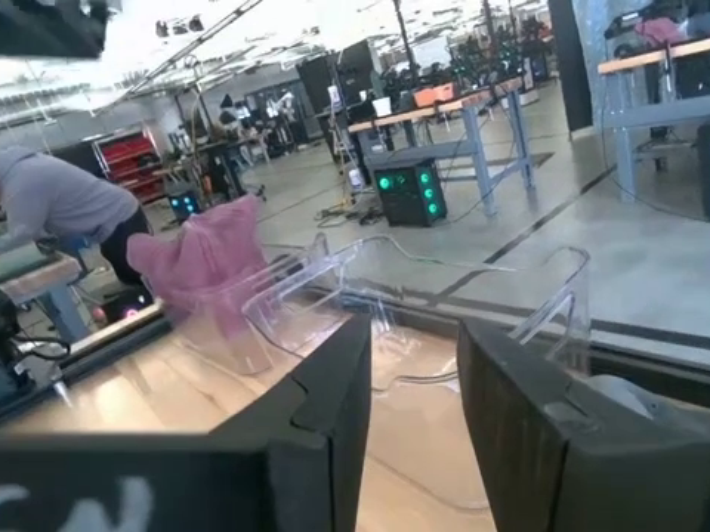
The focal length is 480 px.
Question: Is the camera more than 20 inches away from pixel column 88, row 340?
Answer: yes

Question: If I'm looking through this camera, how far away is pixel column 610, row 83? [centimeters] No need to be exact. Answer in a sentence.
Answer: The distance from the camera to pixel column 610, row 83 is 281 centimeters.

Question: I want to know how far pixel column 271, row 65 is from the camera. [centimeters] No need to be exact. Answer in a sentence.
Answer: Pixel column 271, row 65 is at a depth of 473 centimeters.

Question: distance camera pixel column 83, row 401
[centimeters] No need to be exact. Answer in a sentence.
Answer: The distance between the lens and pixel column 83, row 401 is 60 centimeters.

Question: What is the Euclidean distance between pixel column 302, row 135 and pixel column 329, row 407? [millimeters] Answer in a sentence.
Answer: The actual distance between pixel column 302, row 135 and pixel column 329, row 407 is close to 5095 millimeters.

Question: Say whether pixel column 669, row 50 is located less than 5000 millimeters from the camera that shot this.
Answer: yes

